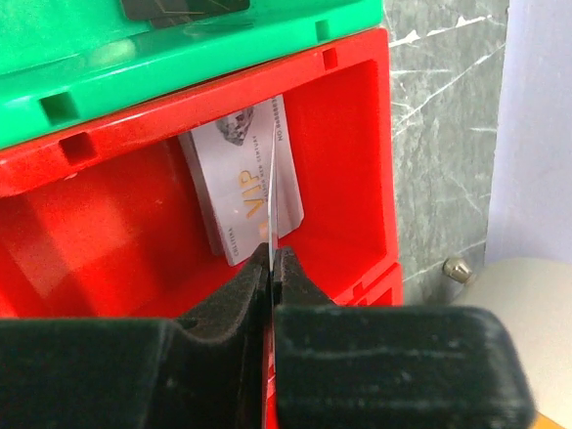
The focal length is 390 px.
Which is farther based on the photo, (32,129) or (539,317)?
(539,317)

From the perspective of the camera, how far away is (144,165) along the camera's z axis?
0.182 metres

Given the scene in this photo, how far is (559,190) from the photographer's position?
42.8 cm

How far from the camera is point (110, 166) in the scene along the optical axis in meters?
0.172

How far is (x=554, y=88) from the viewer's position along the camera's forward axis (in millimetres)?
388

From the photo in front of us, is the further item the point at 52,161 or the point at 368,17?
the point at 368,17

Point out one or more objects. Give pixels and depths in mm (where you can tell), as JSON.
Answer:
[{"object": "red bin", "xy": [346, 149], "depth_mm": 186}, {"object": "credit card", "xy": [281, 168]}, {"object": "silver card", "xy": [236, 182], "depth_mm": 197}]

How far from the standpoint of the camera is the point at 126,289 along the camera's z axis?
19.5cm

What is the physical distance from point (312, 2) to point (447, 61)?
21.6 cm

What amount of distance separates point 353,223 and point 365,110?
2.52 inches

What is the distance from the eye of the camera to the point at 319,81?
0.178m

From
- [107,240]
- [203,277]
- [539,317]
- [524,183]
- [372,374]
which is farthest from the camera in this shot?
[524,183]

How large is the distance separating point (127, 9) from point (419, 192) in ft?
0.935

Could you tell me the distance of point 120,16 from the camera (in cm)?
15.8

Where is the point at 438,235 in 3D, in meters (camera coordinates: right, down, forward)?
(0.163, 0.023, 0.409)

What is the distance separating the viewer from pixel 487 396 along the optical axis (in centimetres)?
2.9

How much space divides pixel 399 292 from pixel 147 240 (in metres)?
0.140

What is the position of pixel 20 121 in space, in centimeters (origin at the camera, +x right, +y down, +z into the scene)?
(-5.9, -2.1, 8.4)
